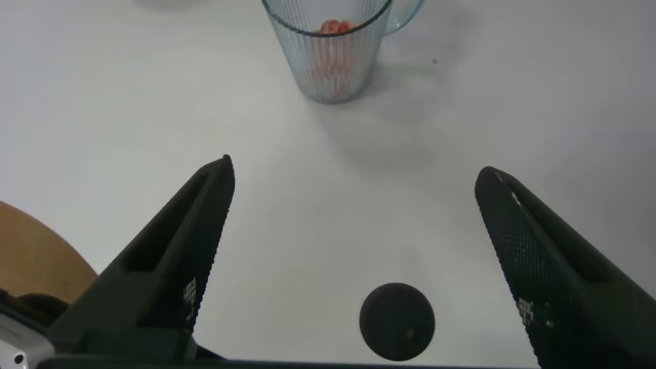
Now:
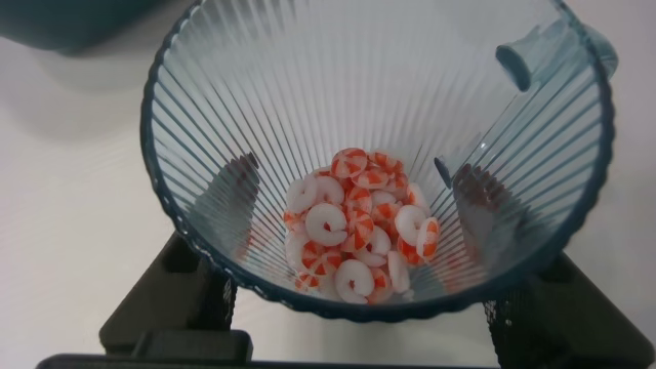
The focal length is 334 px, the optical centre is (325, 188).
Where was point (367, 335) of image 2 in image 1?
[333, 115]
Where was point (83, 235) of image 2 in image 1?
[181, 65]
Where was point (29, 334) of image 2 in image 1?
[162, 112]
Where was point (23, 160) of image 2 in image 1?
[135, 22]
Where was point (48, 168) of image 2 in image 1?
[152, 27]
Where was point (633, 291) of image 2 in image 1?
[464, 100]
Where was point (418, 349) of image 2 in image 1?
[357, 121]
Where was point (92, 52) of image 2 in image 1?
out of view
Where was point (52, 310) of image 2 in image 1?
[172, 101]
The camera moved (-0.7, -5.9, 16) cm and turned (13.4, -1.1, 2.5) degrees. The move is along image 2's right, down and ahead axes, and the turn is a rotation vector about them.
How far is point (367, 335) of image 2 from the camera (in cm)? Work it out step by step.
In image 1: (333, 115)
Lens distortion: small
Corrected for the turn = (333, 115) rotated by (-13.4, 1.1, -2.5) degrees = (338, 194)
Parallax in y = 194 - 335 = -141 px
Pixels from centre = 194 - 188 = 6 px
Depth = (focal length * move down - pixels from centre * move ahead) / parallax = (334 * (-5.9) - 6 * 16) / (-141) = (-1970.6 - 96) / (-141) = -2066.6 / (-141) = 14.7 cm
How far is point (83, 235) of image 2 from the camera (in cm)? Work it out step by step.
In image 1: (181, 65)
Lens distortion: small
Corrected for the turn = (181, 65) rotated by (-13.4, 1.1, -2.5) degrees = (193, 154)
Parallax in x = 193 - 83 = 110 px
Pixels from centre = 193 - 325 = -132 px
Depth = (focal length * move right - pixels from centre * move ahead) / parallax = (334 * (-0.7) - (-132) * 16) / 110 = (-233.8 - (-2112)) / 110 = 1878.2 / 110 = 17.1 cm
